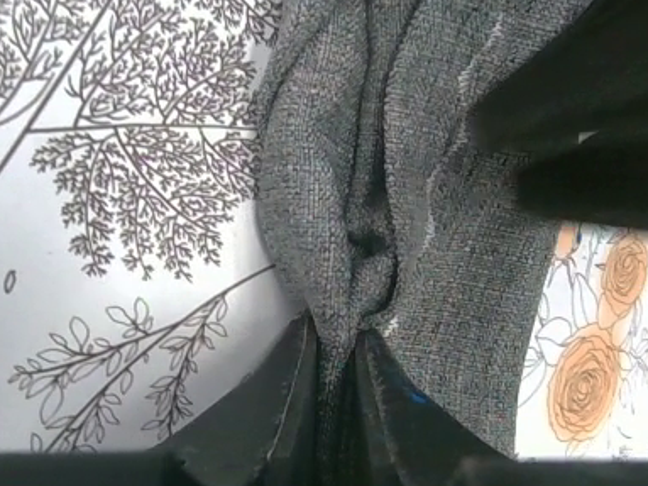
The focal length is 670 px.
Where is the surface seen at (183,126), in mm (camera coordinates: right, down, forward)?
(-27, -23, 130)

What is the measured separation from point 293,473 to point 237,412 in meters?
0.013

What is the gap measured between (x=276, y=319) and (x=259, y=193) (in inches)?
1.14

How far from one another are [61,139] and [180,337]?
45mm

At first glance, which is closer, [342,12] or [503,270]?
[342,12]

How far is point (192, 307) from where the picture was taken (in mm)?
136

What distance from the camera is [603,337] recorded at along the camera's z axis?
0.220 meters

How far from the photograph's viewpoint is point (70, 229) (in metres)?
0.121

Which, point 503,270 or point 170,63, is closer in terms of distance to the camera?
point 170,63

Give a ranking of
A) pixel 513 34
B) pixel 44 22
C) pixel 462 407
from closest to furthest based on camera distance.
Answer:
pixel 44 22 → pixel 513 34 → pixel 462 407

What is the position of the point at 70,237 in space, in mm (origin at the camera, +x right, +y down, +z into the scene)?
(-46, -1, 121)

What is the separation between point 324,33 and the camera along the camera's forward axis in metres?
0.128

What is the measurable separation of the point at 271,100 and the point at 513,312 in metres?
0.076

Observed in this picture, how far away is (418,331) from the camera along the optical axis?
15.1cm

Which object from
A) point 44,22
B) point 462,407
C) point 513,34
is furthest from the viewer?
point 462,407

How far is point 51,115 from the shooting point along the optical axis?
0.384ft

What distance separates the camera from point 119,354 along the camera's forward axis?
12.9 cm

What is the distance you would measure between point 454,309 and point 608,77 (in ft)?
0.210

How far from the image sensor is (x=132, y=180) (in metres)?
0.126

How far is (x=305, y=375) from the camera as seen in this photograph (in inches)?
4.40

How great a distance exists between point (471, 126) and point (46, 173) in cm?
8.2

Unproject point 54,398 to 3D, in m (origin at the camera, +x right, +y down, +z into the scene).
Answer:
(-0.050, 0.029, 0.123)

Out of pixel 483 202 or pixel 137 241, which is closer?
pixel 137 241
